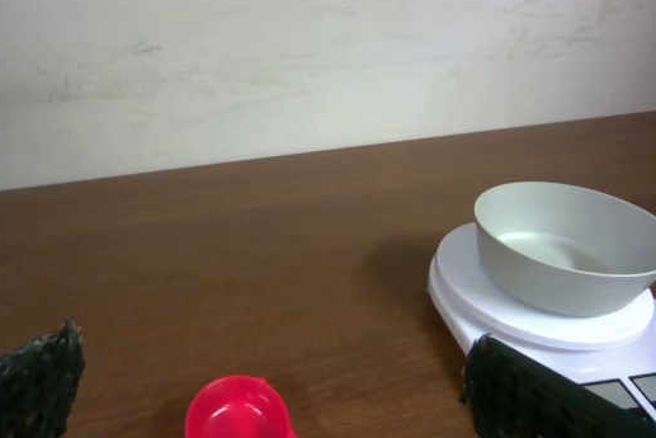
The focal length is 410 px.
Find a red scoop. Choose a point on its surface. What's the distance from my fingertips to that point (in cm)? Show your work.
Where the fingertips would meet: pixel (277, 356), depth ~ 9.5 cm
Red scoop: pixel (236, 410), depth ~ 25.2 cm
Ahead = object depth - fingertip depth = 25.2 - 9.5 = 15.7 cm
Right of the fingertips ~ -2.6 cm
Down from the fingertips ~ 8.9 cm
Distance = sqrt(ahead**2 + right**2 + down**2) = sqrt(15.7**2 + (-2.6)**2 + 8.9**2) = 18.2 cm
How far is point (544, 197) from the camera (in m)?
0.335
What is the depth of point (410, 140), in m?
0.662
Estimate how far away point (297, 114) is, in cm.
61.1
